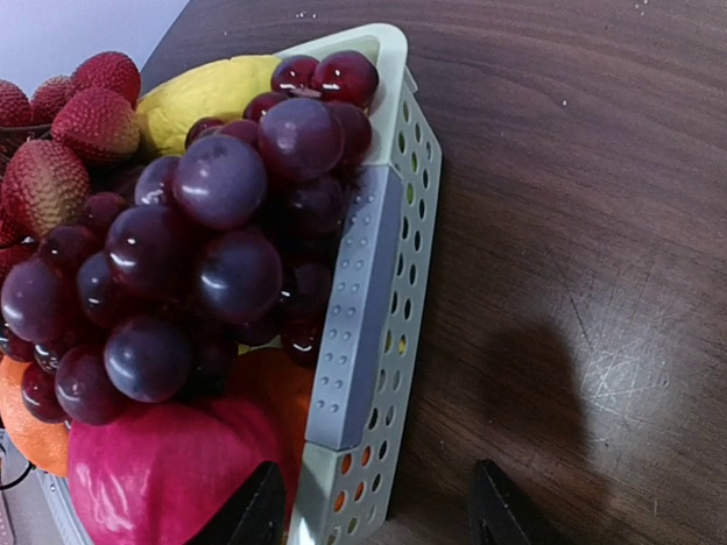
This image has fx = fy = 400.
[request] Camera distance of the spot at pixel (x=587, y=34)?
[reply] Looking through the camera, the spot at pixel (x=587, y=34) is about 17.0cm away.
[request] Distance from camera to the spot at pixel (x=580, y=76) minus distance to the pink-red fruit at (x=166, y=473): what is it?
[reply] The spot at pixel (x=580, y=76) is farther from the camera than the pink-red fruit at (x=166, y=473) by 9.0cm.
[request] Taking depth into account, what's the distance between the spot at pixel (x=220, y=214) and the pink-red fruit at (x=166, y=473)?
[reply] Taking depth into account, the spot at pixel (x=220, y=214) and the pink-red fruit at (x=166, y=473) are 6.2cm apart.
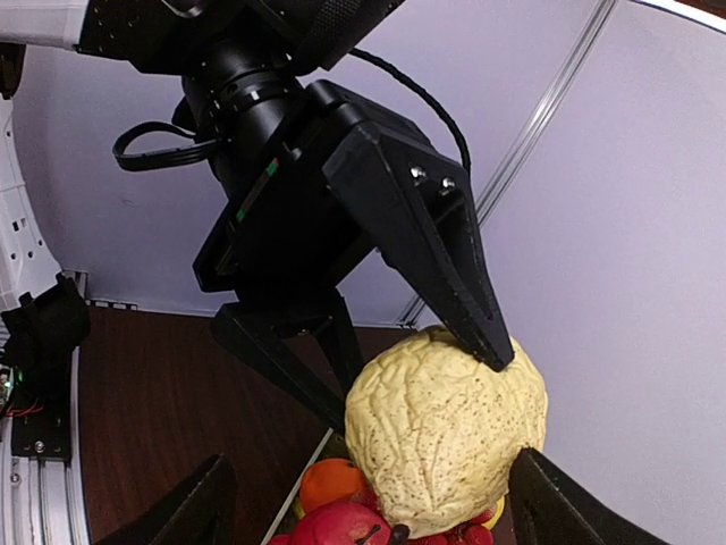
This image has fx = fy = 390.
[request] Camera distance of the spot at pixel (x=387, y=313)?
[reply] Looking through the camera, the spot at pixel (x=387, y=313) is about 92.0cm away.
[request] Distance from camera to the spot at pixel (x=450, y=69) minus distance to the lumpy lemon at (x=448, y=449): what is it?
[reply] The spot at pixel (x=450, y=69) is farther from the camera than the lumpy lemon at (x=448, y=449) by 49.0cm.
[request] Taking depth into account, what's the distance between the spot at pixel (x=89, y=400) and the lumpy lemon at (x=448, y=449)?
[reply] Taking depth into account, the spot at pixel (x=89, y=400) and the lumpy lemon at (x=448, y=449) are 45.0cm apart.
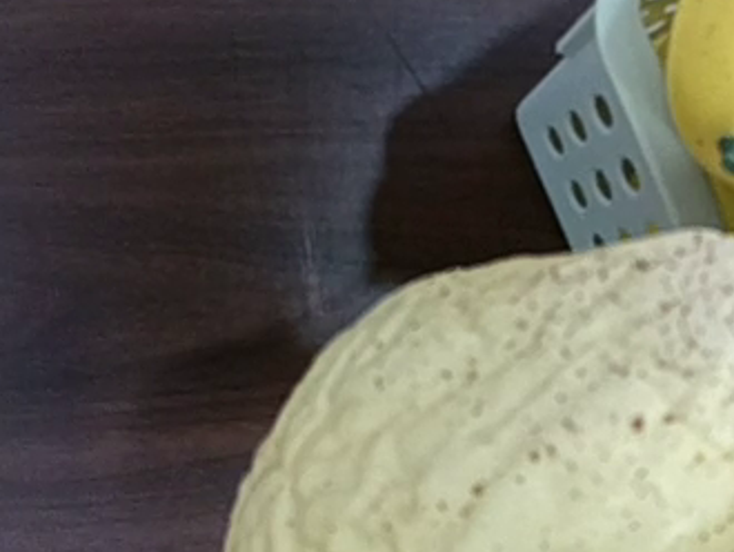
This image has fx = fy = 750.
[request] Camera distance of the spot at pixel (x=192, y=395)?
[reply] Looking through the camera, the spot at pixel (x=192, y=395) is about 18.8cm away.
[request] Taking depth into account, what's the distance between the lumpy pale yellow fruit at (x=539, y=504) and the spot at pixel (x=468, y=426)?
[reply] Taking depth into account, the lumpy pale yellow fruit at (x=539, y=504) and the spot at pixel (x=468, y=426) are 1.0cm apart.
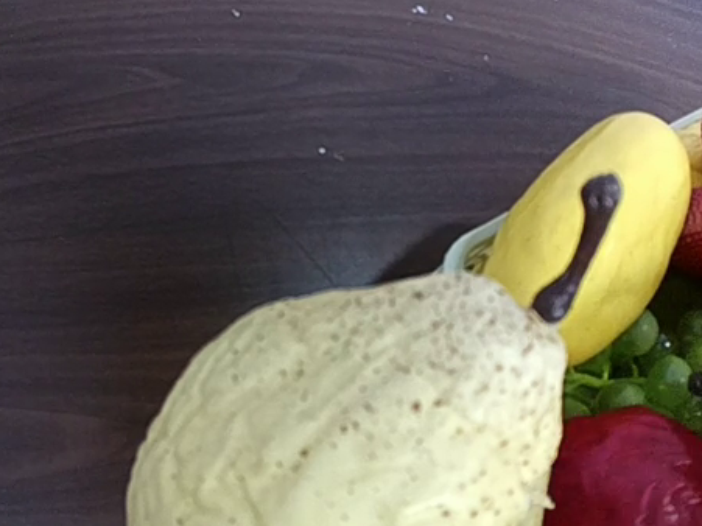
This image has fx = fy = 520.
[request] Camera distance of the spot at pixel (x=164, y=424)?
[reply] Looking through the camera, the spot at pixel (x=164, y=424) is about 7.0cm away.
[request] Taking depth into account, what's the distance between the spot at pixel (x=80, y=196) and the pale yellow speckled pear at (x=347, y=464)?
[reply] Taking depth into account, the spot at pixel (x=80, y=196) and the pale yellow speckled pear at (x=347, y=464) are 23.7cm apart.
